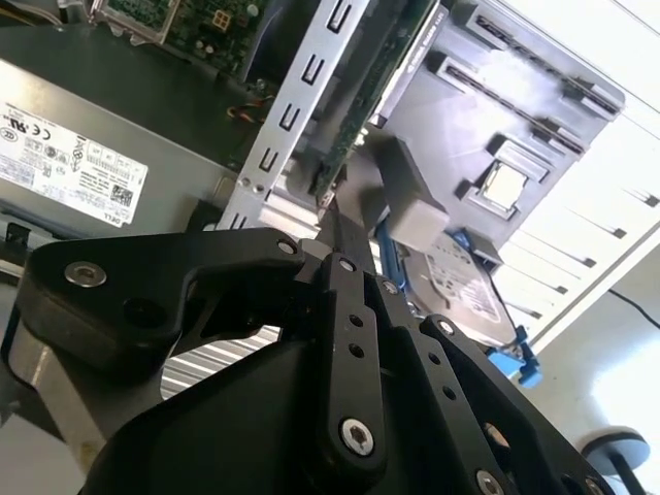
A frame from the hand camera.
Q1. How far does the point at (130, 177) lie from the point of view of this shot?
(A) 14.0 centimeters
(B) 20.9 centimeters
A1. B

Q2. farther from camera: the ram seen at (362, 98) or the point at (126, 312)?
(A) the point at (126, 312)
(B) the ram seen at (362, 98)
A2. B

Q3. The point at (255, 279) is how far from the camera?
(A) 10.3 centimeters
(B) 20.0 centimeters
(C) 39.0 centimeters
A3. A

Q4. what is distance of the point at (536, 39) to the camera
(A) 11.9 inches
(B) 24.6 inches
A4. A

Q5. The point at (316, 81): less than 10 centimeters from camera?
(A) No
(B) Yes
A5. A

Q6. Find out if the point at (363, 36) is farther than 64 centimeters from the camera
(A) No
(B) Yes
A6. A

